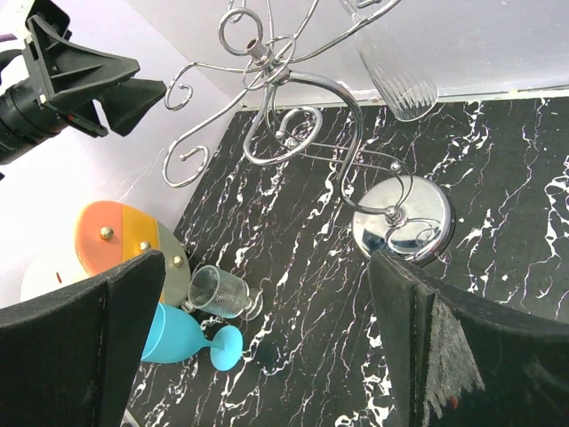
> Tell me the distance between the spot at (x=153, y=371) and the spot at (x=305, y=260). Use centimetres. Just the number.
38.9
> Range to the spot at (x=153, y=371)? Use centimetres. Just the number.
68.5
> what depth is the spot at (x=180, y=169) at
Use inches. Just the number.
34.3
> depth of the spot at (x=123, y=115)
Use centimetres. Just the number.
36.7
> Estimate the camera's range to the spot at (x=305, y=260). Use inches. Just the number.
22.9
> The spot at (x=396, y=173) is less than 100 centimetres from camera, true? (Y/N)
Y.
